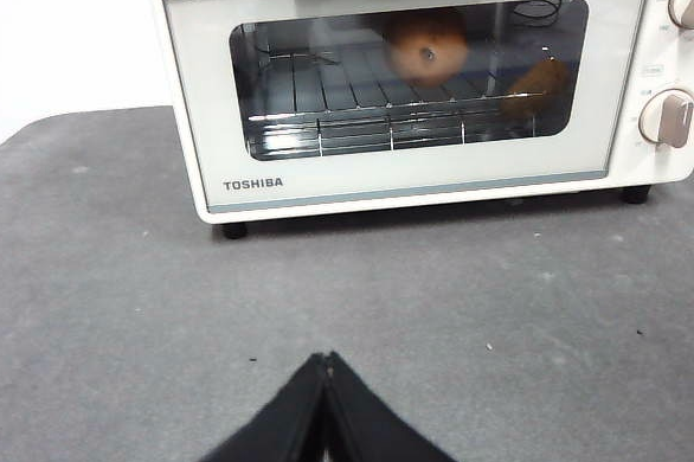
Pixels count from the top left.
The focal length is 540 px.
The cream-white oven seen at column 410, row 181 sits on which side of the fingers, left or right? right
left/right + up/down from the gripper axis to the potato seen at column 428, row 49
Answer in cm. right 6.4 cm / up 7.7 cm
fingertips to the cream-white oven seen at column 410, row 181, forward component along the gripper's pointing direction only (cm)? 27.6 cm
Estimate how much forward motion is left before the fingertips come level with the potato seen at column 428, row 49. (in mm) 258 mm
